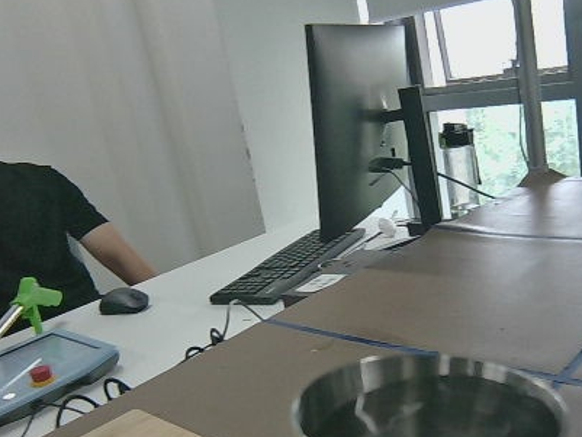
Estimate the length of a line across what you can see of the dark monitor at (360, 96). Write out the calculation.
Real size ≈ 31.5 cm
Edge pixels: (355, 24), (369, 215)
Size in the image = √((369 − 355)² + (215 − 24)²) = 192 px
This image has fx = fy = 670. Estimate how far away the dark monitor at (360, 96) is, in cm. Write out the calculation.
Distance = focal length × real size / size in the image = 670 × 31.5 / 192 = 109.9 cm
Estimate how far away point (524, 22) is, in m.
1.340
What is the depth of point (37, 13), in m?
2.476
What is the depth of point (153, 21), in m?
2.426
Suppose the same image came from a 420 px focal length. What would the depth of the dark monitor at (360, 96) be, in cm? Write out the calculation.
Distance = focal length × real size / size in the image = 420 × 31.5 / 192 = 68.9 cm
